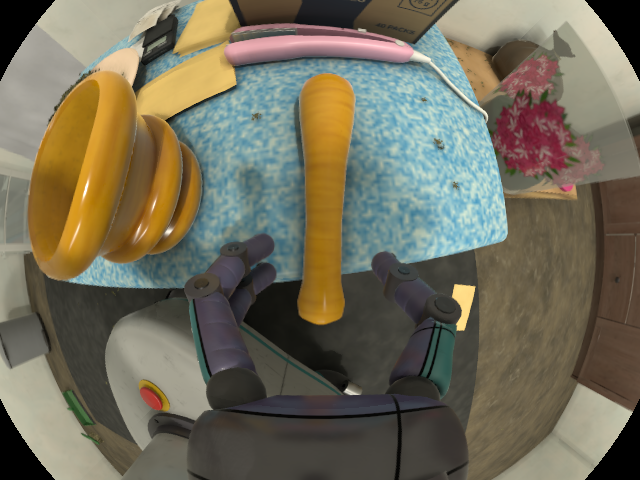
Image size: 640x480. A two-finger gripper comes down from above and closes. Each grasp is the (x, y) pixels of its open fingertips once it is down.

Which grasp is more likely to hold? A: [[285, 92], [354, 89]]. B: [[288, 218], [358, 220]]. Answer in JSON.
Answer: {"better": "B", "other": "slips"}

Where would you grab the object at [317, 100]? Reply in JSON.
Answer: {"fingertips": [[288, 196], [359, 197]]}

